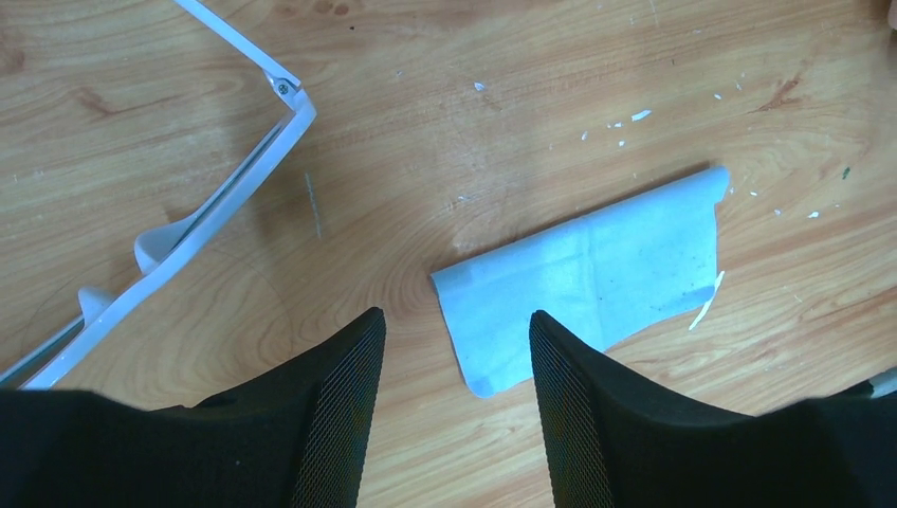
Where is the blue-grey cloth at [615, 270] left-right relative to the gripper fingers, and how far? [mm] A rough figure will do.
71 millimetres to the right
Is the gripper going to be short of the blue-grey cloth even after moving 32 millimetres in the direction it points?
yes
